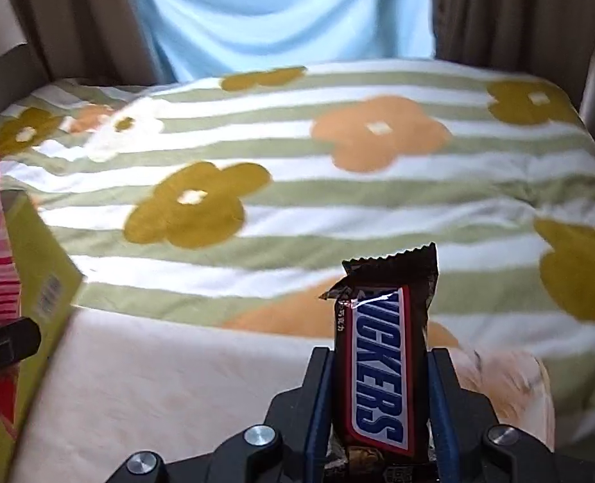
Judging by eye, pixel (x=243, y=99) is 97.9 cm from the camera.
Judging by eye, the cream sheet at (x=171, y=388) is 27.6 cm from the camera.
Judging by eye, the green-striped flowered blanket at (x=351, y=182) is 68.6 cm from the camera.
Judging by eye, pixel (x=358, y=24) is 118.4 cm from the camera.
Judging by eye, pixel (x=247, y=249) is 62.3 cm from the camera.
